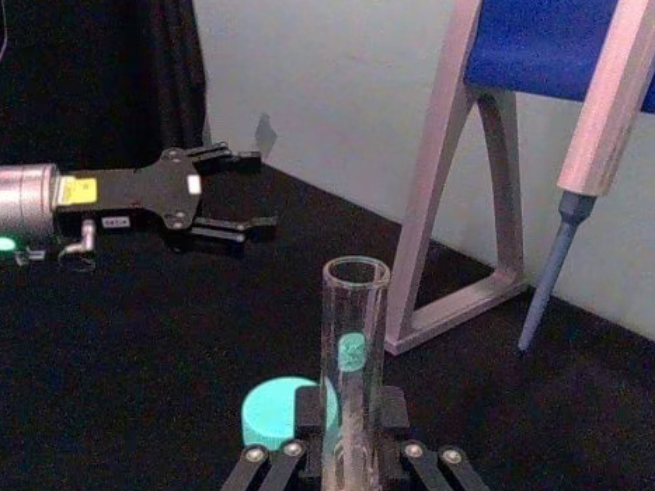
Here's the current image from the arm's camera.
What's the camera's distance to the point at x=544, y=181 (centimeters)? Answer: Somewhere near 48.9 cm.
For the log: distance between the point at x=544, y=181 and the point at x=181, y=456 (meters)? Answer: approx 0.369 m
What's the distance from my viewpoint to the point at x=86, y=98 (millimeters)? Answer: The point at x=86, y=98 sits about 936 mm away.
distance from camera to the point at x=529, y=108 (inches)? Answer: Roughly 19.0 in from the viewpoint.
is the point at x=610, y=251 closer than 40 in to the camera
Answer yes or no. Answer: Yes.
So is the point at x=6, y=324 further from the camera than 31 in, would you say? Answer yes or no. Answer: No.
